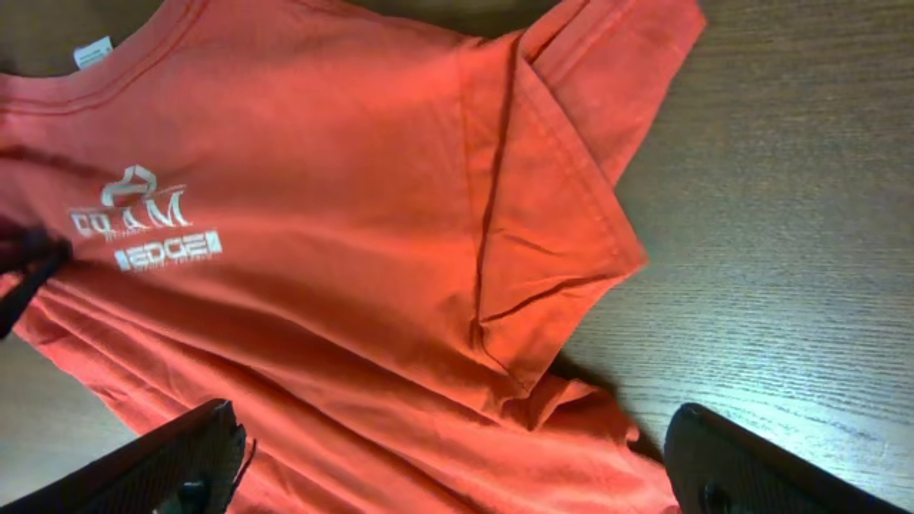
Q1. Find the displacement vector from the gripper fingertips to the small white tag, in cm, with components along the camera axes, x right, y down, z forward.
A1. (-23.2, -16.6, 20.1)

